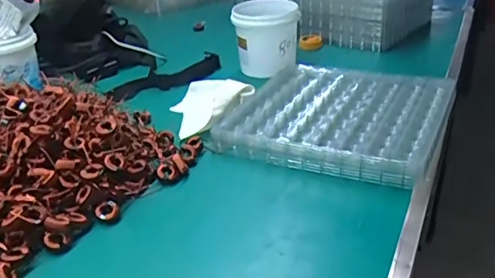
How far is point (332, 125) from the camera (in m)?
0.74
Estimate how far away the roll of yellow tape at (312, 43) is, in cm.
113.3
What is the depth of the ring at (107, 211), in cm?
59.0
